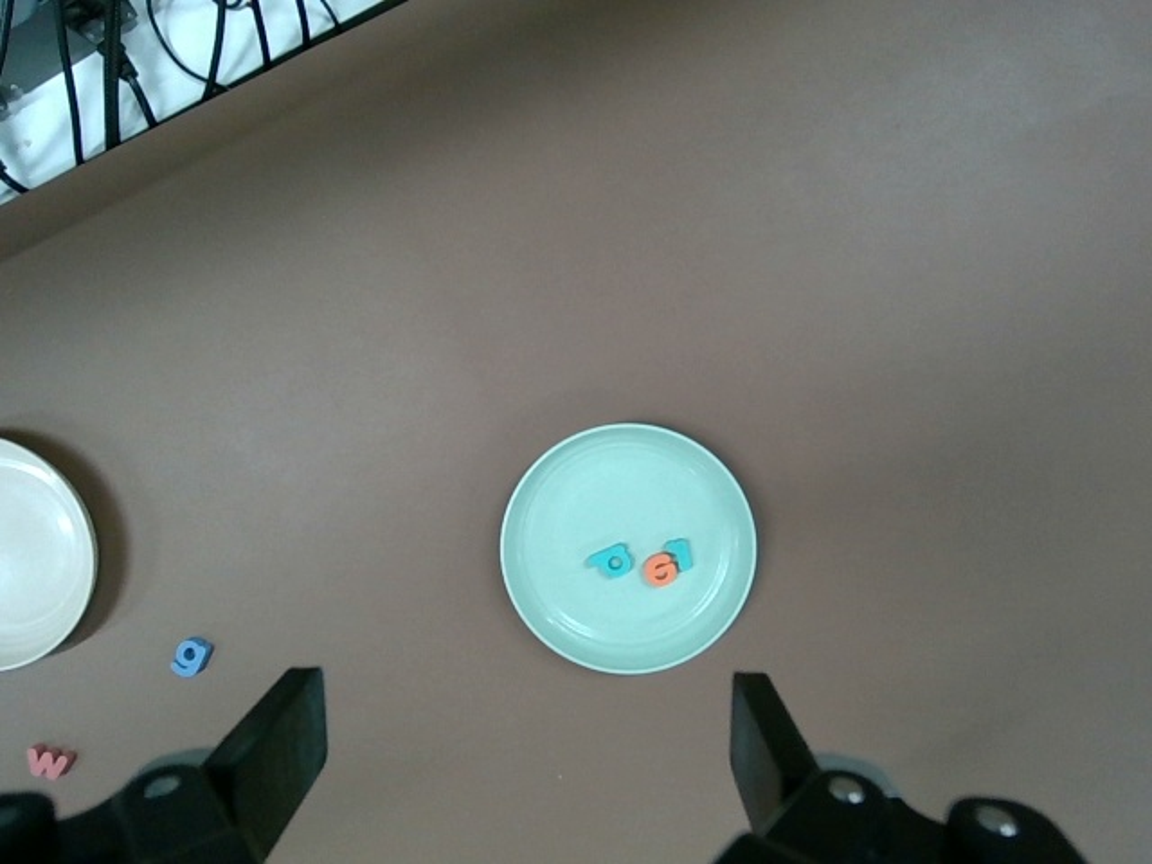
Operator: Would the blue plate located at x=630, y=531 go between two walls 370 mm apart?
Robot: yes
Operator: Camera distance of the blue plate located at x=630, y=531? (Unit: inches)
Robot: 22.1 in
